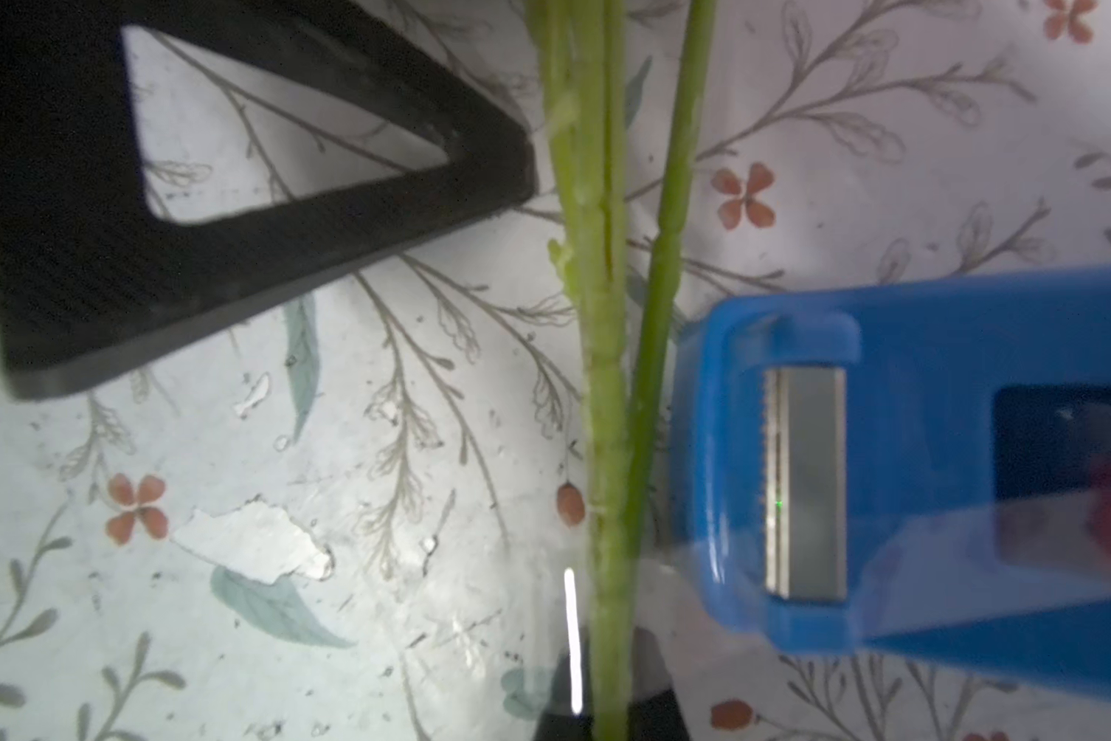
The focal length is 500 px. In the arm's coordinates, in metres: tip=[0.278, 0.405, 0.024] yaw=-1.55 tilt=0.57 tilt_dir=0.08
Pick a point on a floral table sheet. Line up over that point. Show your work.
Floral table sheet: pixel (139, 636)
Where the gripper would land: (615, 652)
Offset right in the image ≈ -0.099 m
Offset up in the image ≈ 0.001 m
Image right, in the arm's axes = (cos(yaw), sin(yaw)) = (cos(-1.55), sin(-1.55)) = (0.021, -1.000)
Image up, in the arm's axes = (-sin(yaw), cos(yaw)) = (1.000, 0.021)
Move = offset right × image right + offset up × image up = -0.099 × (0.021, -1.000) + 0.001 × (1.000, 0.021) = (-0.001, 0.099) m
Goal = tip + move = (0.278, 0.405) + (-0.001, 0.099) = (0.277, 0.504) m
Length of the move = √((-0.001)² + 0.099²) = 0.099 m
Already lined up (within 0.02 m)? 0.099 ≥ 0.02, so no
